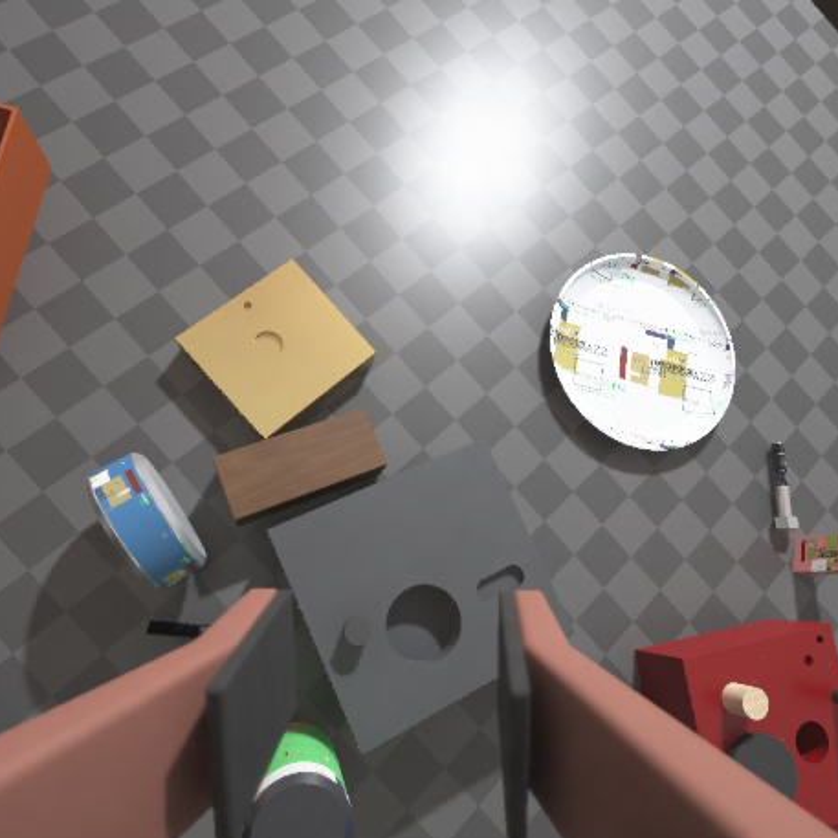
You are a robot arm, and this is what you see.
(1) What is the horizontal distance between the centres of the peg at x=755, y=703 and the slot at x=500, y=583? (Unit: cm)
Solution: 19.8
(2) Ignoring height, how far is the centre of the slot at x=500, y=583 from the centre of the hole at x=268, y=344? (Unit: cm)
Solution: 23.6
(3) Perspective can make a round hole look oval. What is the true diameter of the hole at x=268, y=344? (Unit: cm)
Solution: 2.1
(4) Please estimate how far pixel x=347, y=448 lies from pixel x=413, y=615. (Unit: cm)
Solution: 12.4
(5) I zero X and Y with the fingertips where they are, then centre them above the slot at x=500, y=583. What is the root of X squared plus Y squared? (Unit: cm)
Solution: 12.0
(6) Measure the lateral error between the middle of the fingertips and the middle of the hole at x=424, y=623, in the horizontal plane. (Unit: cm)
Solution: 6.9
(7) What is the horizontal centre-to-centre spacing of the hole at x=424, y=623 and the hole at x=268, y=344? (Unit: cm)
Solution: 22.5
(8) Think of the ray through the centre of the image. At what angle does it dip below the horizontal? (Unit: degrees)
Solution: 71
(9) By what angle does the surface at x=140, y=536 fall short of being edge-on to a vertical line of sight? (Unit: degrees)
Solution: 72
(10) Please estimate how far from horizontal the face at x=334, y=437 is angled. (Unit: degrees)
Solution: 0
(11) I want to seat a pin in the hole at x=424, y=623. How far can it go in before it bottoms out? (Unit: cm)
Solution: 2.0
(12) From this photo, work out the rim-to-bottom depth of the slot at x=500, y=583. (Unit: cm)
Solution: 0.6
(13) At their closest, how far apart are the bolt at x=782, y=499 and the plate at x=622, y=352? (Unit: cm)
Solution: 6.0
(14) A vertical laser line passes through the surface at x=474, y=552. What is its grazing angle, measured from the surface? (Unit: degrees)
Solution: 90
